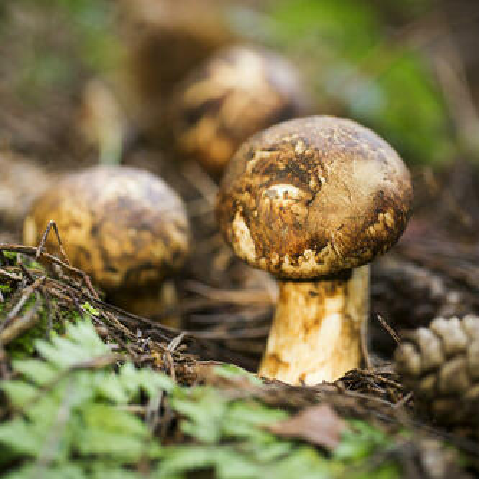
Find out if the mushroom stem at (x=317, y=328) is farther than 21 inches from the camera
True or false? False.
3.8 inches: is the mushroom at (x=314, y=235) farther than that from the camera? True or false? True.
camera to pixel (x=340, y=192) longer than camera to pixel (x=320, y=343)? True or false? False.
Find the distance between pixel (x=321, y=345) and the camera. Approx. 8.6 inches.
